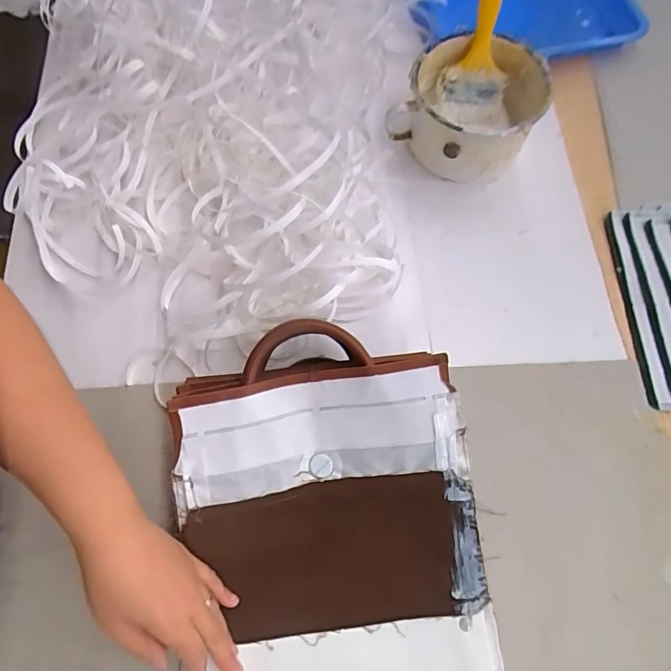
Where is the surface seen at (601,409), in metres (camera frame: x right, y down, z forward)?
(0.269, 0.074, 0.459)

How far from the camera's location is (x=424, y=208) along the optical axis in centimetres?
52.7

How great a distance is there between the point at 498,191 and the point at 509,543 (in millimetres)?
370

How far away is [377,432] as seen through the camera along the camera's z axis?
378mm

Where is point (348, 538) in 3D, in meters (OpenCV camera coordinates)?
(0.011, 0.173, 0.386)

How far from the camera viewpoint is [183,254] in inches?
19.82

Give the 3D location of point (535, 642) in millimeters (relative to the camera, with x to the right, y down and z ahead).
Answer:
(173, 266, 393)

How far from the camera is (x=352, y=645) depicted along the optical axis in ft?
1.212

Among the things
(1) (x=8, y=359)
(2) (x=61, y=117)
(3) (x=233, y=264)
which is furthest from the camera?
(2) (x=61, y=117)

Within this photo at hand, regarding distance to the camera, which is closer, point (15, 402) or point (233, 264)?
point (15, 402)

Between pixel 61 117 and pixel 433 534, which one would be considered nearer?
pixel 433 534

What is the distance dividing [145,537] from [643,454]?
45.0 cm

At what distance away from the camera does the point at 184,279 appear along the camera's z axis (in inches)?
19.79

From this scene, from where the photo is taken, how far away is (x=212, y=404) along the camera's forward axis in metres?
0.362

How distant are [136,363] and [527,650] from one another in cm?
44.6

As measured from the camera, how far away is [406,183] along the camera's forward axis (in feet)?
1.742

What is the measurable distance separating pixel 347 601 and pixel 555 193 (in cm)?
46.2

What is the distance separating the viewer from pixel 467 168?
20.15 inches

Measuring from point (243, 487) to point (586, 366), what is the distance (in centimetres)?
36.1

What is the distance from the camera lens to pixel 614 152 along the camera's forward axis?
1.821 feet

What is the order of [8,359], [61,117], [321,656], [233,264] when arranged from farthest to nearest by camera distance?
1. [61,117]
2. [233,264]
3. [321,656]
4. [8,359]

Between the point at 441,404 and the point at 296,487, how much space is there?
14.2cm
